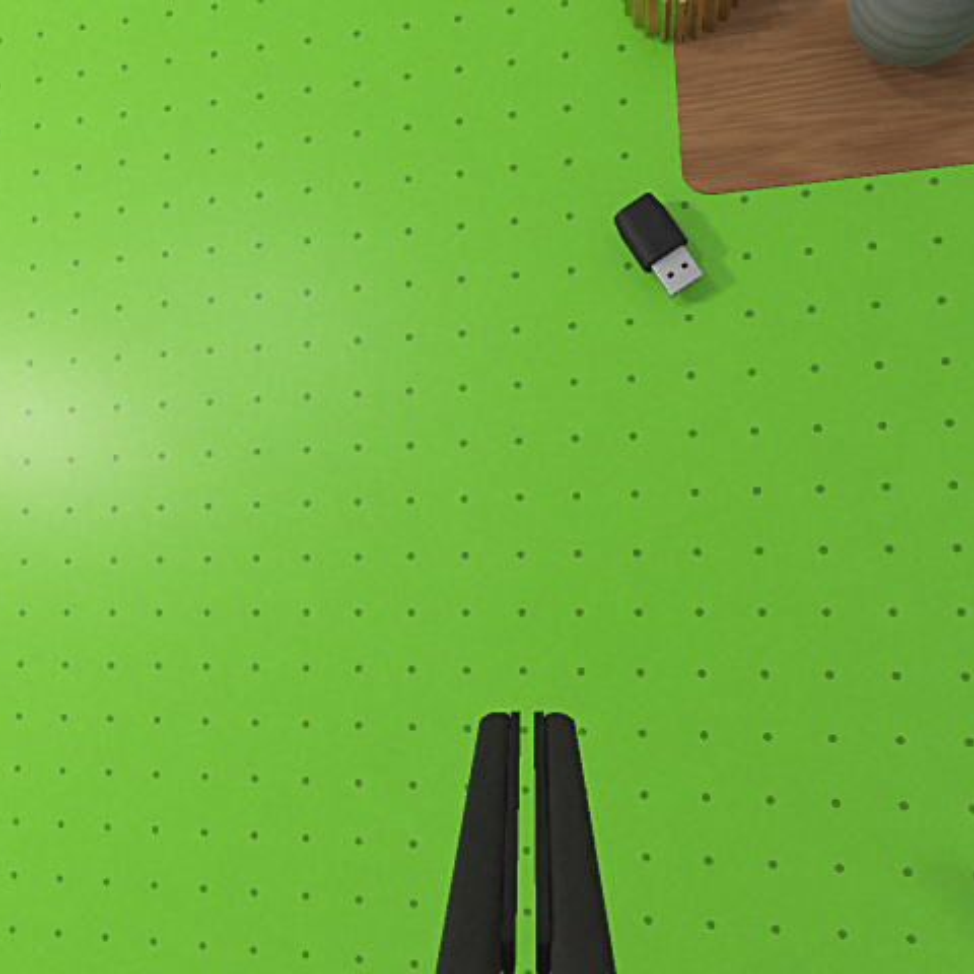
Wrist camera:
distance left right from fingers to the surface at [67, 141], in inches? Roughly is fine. From here, 7 in left.
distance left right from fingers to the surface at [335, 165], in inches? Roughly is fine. From here, 3 in left.
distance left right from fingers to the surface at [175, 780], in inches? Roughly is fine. From here, 5 in left.
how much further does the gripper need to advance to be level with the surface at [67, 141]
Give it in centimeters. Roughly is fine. Approx. 22 cm.
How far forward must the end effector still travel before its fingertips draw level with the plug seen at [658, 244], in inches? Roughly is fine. About 6 in.
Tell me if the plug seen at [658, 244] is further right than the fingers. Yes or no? Yes
